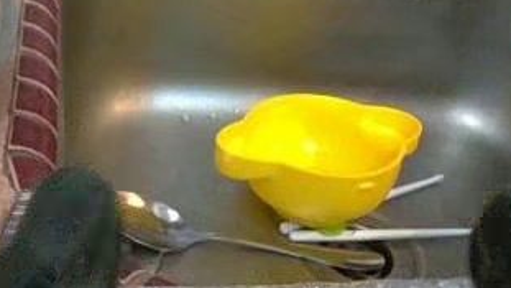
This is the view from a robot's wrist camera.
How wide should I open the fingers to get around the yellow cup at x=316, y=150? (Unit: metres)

Close to 0.12 m.

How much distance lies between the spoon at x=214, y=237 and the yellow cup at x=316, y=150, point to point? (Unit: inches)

Somewhere around 4 in.

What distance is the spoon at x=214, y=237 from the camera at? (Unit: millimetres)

That's 406 mm.

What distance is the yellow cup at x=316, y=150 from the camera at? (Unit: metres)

It's 0.45 m away.

